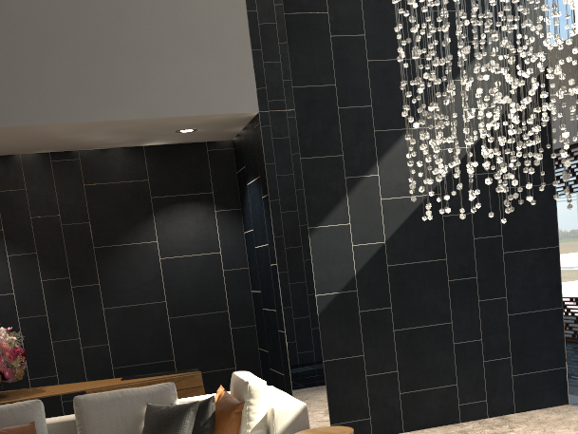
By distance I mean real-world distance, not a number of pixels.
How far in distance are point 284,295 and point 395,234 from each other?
3.63 ft

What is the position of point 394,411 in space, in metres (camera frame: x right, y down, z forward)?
(0.92, 1.68, 6.97)

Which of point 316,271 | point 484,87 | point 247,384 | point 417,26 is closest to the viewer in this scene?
point 247,384

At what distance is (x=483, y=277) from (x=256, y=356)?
235 centimetres

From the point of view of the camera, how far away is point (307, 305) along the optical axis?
22.6 feet

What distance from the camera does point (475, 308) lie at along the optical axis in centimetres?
722

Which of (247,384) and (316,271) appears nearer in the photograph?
(247,384)

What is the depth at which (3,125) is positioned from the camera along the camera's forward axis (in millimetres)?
6465

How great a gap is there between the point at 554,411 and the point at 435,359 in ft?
4.01

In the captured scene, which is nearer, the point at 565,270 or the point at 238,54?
the point at 238,54

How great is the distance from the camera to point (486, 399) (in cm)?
718

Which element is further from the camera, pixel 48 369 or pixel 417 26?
pixel 48 369

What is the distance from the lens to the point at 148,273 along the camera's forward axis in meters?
7.88

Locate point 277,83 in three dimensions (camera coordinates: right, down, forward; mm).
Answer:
(-81, -1033, 6970)

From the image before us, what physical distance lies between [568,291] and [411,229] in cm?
164

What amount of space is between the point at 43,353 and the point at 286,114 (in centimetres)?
311

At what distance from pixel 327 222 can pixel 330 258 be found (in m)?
0.30

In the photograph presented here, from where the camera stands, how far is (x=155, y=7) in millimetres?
6796

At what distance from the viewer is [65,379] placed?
762cm

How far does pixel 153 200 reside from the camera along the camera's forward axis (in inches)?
313

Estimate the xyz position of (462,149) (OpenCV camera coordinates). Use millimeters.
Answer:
(1506, -567, 7302)

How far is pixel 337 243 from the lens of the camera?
6.98 metres

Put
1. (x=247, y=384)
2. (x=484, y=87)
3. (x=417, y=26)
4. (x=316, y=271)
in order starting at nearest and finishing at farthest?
1. (x=247, y=384)
2. (x=417, y=26)
3. (x=316, y=271)
4. (x=484, y=87)
